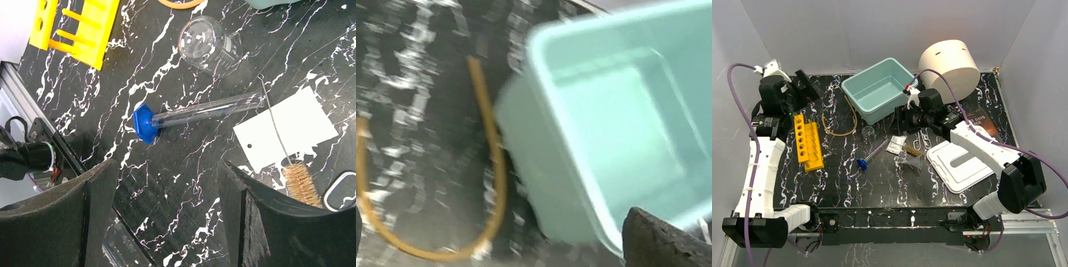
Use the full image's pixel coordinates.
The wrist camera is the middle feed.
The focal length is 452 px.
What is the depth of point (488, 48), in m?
0.54
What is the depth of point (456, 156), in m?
0.49
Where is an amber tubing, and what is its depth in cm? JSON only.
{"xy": [436, 256], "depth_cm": 45.1}
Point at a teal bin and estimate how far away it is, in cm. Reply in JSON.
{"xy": [550, 172], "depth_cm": 43.1}
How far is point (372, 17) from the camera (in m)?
0.49
